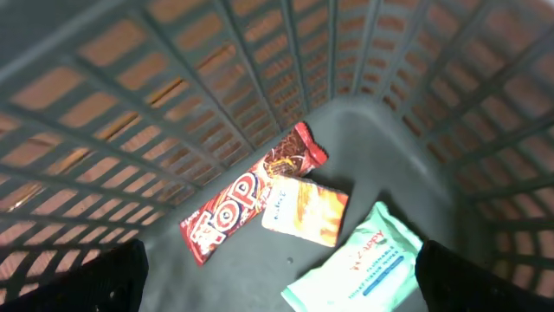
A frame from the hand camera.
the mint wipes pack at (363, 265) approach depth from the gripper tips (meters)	0.11
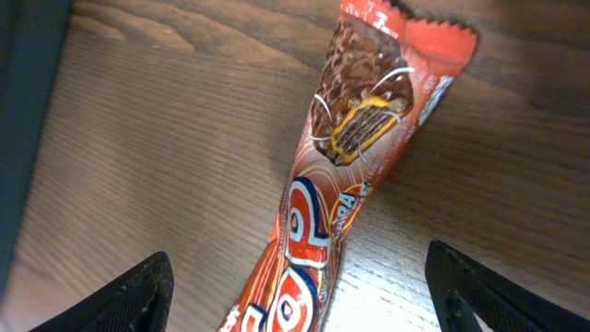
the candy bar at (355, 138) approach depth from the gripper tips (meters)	0.03
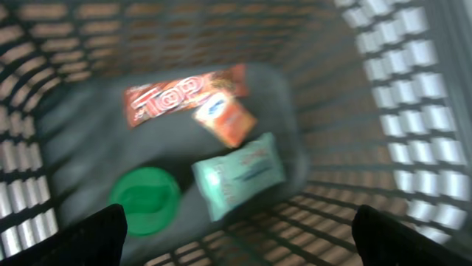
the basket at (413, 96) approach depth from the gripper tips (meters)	0.18
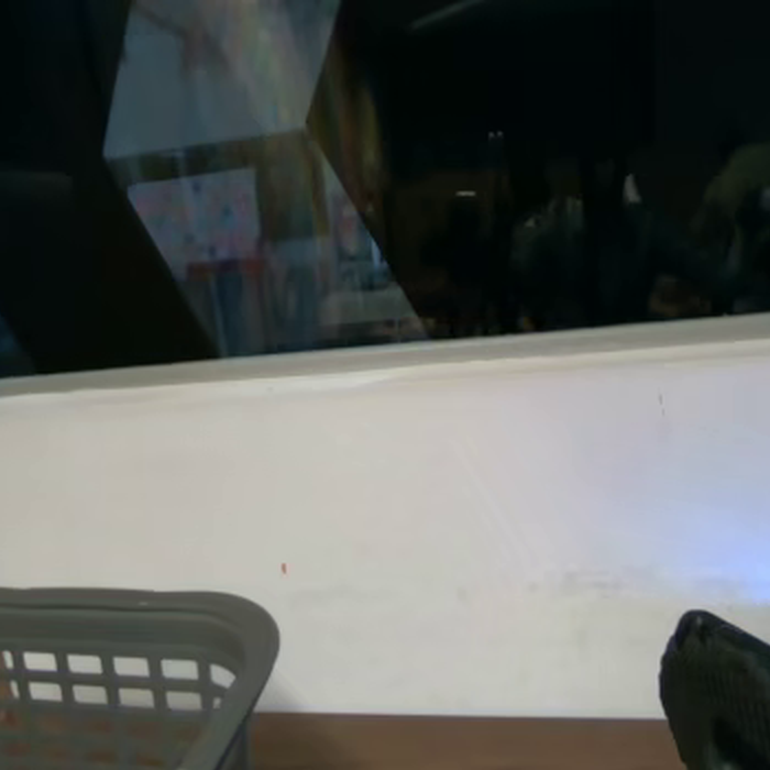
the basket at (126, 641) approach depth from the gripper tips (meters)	0.27
